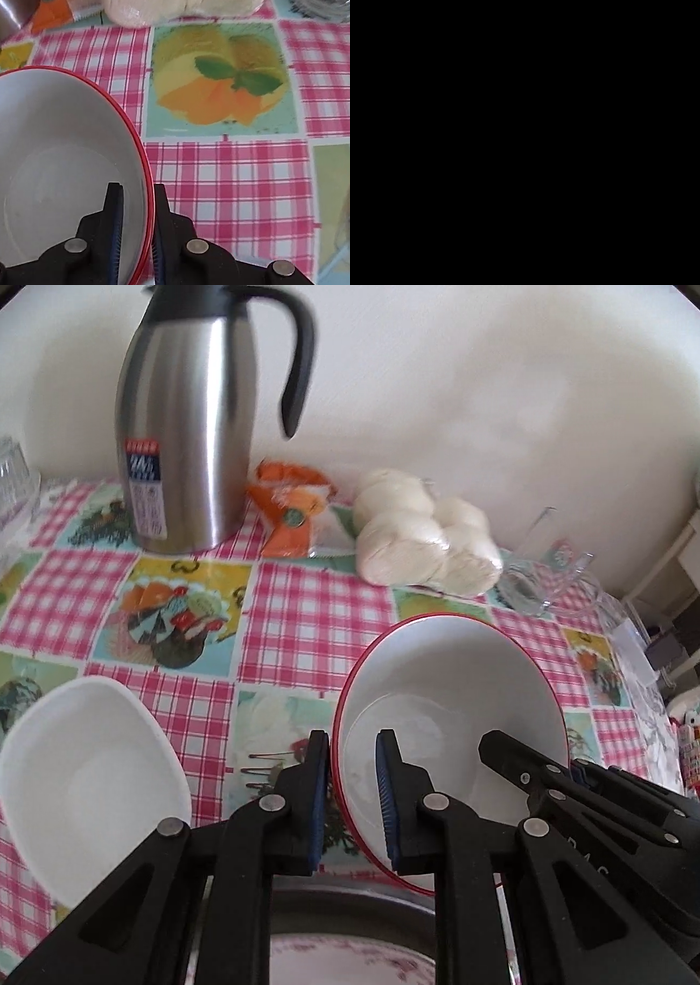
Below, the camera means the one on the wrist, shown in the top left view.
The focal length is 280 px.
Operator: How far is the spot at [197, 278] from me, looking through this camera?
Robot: From the lens, the spot at [197, 278] is about 7.1 centimeters away.
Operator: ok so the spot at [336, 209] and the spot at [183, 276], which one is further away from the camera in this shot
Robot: Of the two, the spot at [336, 209] and the spot at [183, 276], the farther is the spot at [336, 209].
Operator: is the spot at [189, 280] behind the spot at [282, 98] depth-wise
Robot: no
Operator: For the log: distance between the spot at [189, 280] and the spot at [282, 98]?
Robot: From the spot at [189, 280] to the spot at [282, 98] it is 17.1 centimeters.
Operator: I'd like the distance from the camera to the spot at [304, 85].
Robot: The camera sees the spot at [304, 85] at a depth of 20.7 centimeters.
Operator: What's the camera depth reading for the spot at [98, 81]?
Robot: The spot at [98, 81] lies at roughly 22.8 centimeters from the camera.
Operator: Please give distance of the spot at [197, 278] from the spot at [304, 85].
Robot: The spot at [197, 278] and the spot at [304, 85] are 18.6 centimeters apart.
